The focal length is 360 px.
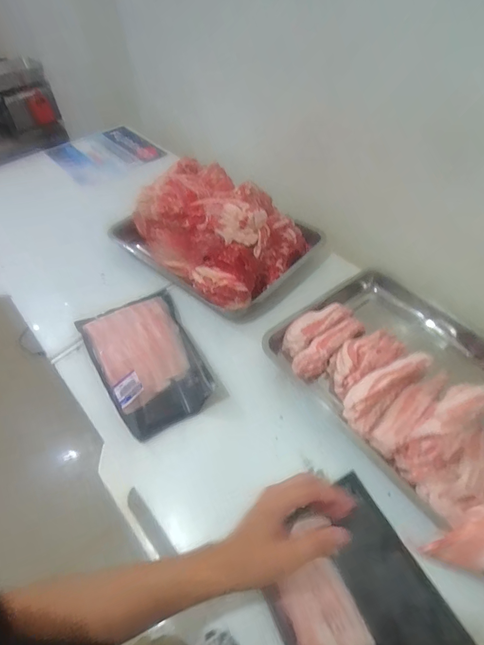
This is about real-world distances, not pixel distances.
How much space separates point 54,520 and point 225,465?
1.915 metres

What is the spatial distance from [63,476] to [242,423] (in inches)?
77.70

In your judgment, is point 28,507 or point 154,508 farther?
point 28,507

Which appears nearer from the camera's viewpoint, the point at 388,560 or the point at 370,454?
the point at 388,560

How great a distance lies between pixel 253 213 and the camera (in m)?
0.669

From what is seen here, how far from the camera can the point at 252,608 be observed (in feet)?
1.526

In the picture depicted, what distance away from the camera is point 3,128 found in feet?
5.652

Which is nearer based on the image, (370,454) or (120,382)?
(370,454)

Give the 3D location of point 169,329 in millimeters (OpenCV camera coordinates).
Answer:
(-144, 14, 714)

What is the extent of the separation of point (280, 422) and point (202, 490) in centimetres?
16.5

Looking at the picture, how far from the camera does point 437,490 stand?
506mm

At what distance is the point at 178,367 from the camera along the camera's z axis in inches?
26.57

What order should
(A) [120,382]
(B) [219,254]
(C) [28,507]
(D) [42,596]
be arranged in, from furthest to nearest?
(C) [28,507] > (B) [219,254] > (A) [120,382] > (D) [42,596]

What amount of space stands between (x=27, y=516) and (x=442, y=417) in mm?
2306

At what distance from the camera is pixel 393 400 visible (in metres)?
0.602

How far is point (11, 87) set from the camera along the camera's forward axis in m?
1.672

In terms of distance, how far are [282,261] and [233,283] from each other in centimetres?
14.3

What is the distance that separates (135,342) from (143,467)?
227 mm

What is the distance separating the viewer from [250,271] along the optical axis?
69.5 centimetres

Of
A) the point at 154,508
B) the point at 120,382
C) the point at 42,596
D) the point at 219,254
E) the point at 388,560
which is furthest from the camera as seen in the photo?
the point at 219,254

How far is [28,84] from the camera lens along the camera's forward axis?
1.631 m

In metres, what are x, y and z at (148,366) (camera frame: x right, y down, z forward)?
(-0.174, 0.081, 0.669)

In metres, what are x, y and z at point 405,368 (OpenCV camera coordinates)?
(0.270, 0.075, 0.594)
